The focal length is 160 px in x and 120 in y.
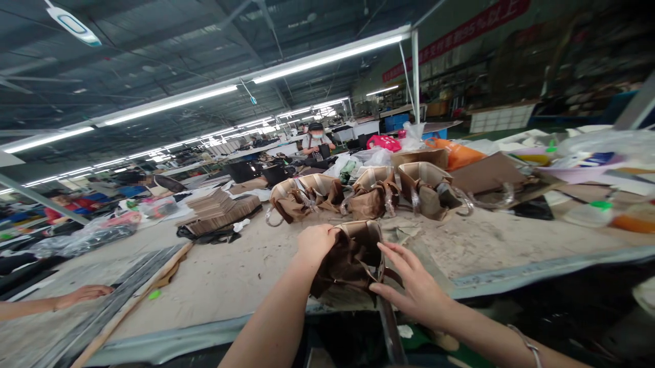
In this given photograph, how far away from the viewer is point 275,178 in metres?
1.33

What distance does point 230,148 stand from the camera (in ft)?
20.99

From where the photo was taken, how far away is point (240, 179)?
4.551 ft

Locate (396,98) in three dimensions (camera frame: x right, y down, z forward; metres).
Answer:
(3.564, -5.779, 7.633)

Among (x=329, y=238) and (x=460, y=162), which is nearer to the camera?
(x=329, y=238)

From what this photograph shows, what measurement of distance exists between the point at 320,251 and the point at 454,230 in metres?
0.52

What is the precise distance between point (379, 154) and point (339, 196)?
16.81 inches

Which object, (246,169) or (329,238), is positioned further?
(246,169)

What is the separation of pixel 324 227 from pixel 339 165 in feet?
2.08

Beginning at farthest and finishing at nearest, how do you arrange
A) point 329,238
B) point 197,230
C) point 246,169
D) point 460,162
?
point 246,169 → point 197,230 → point 460,162 → point 329,238

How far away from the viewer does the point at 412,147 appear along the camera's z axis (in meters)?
1.34

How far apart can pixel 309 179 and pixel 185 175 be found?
7.80m

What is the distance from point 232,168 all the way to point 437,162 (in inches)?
57.79

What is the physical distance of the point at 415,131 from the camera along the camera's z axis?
4.870 ft

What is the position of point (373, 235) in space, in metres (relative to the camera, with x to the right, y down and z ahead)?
(0.135, 0.166, 0.424)

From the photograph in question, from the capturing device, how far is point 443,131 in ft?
6.83

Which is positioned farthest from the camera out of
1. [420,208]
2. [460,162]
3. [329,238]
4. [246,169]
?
[246,169]

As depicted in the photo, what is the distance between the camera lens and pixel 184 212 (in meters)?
1.43

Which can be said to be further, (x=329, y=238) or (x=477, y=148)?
(x=477, y=148)

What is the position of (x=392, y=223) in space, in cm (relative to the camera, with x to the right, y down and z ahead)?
(26.2, 17.2, 59.5)

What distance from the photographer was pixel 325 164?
1426mm

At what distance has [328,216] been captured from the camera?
2.609 ft

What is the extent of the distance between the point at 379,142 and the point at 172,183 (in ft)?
8.78
